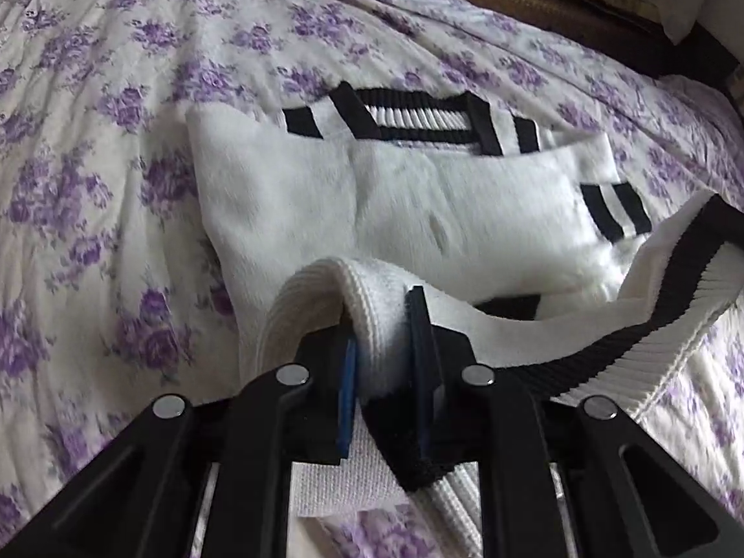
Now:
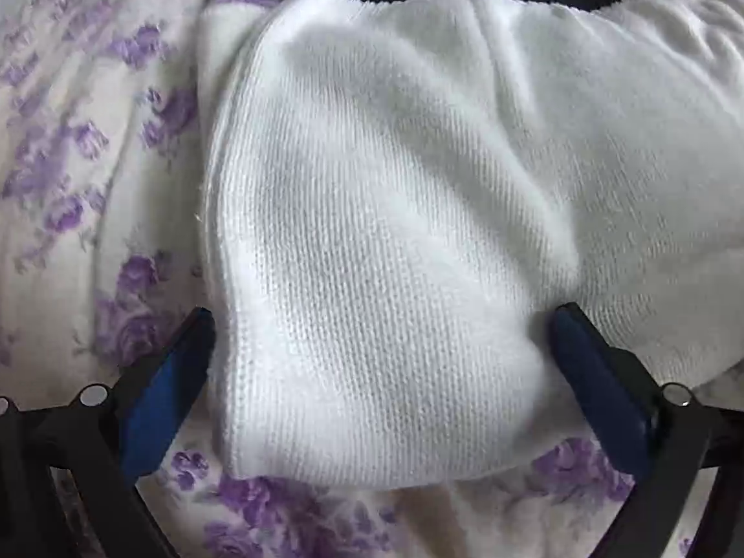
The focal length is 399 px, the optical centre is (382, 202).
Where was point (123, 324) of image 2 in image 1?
[150, 335]
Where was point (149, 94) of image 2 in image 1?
[139, 159]
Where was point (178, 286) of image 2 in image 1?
[184, 312]
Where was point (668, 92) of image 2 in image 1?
[491, 222]
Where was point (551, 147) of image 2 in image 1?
[409, 255]
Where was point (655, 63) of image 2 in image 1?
[489, 200]
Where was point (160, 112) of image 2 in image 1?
[147, 175]
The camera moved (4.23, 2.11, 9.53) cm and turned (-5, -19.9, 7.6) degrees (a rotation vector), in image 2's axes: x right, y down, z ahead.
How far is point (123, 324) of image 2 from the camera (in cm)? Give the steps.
Match in image 1: (150, 335)
Lens distortion: too large to triangulate
Depth ~ 11.0 cm
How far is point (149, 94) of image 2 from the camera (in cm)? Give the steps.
Match in image 1: (139, 159)
Lens distortion: too large to triangulate
Depth ~ 17.6 cm
